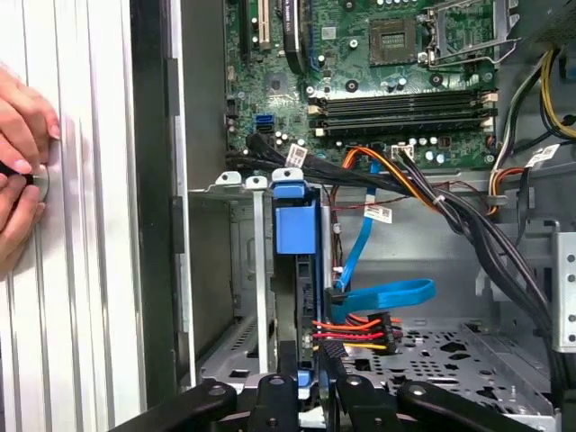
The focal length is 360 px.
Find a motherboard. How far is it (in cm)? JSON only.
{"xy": [328, 76], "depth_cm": 33.6}
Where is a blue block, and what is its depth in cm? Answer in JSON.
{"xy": [294, 220], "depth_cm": 20.1}
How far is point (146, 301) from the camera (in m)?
0.197
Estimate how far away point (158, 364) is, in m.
0.198
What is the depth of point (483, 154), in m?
0.318
